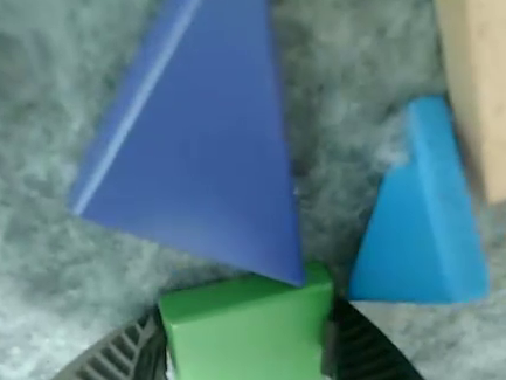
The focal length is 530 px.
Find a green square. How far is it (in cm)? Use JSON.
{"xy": [247, 339], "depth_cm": 11.0}
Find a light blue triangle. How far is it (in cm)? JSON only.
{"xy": [420, 216], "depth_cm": 9.2}
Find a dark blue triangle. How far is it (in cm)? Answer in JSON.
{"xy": [200, 147], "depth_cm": 7.7}
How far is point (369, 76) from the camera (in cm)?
8.5
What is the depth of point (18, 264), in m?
0.096
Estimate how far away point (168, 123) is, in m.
0.074
